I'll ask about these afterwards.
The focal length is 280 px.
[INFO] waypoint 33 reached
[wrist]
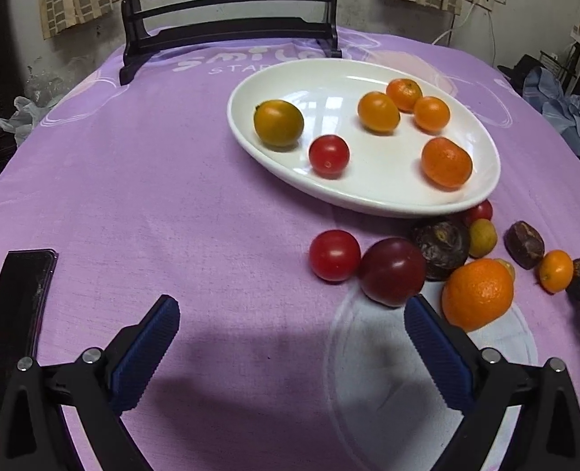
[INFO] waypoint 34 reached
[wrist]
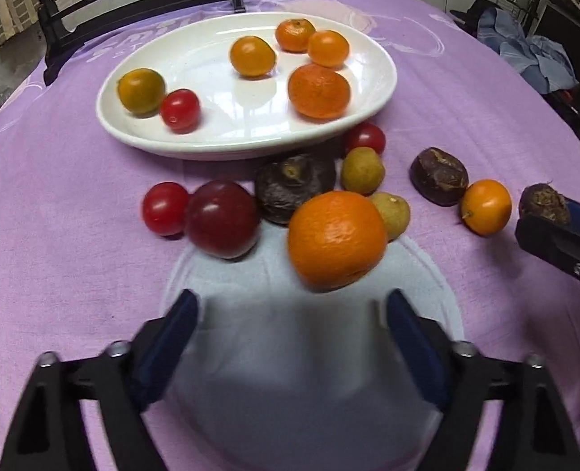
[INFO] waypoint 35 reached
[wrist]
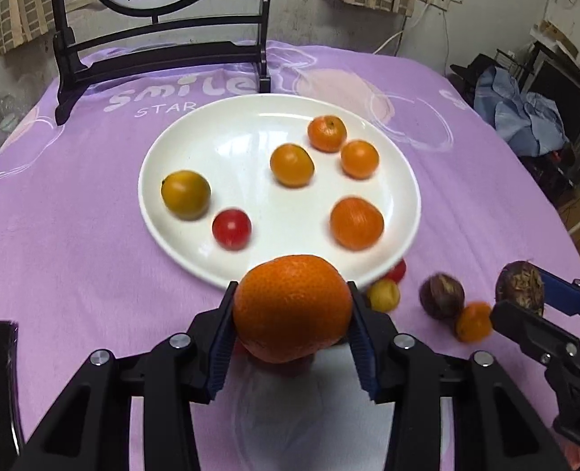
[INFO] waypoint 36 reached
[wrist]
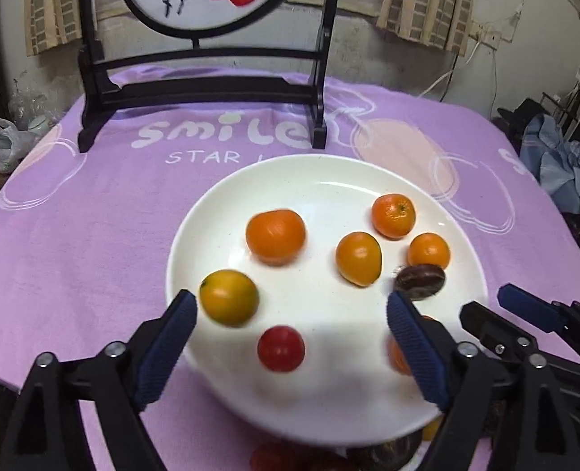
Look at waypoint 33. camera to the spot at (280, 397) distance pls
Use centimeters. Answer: 12.2
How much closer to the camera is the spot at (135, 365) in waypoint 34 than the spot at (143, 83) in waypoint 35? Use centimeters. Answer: 28.8
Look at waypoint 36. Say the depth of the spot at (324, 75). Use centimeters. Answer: 32.1
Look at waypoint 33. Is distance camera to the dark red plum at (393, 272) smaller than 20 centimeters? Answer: Yes.
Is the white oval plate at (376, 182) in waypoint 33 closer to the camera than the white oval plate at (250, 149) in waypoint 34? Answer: No.
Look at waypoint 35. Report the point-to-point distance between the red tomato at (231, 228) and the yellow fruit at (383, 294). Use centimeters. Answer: 11.9
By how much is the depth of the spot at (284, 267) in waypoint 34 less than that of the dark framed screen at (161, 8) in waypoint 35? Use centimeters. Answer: 12.5
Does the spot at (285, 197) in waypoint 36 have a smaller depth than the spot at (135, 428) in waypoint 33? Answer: No.
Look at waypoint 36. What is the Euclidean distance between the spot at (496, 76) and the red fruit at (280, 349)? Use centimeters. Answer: 136.2
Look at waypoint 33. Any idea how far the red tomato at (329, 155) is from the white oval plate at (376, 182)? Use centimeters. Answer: 4.6
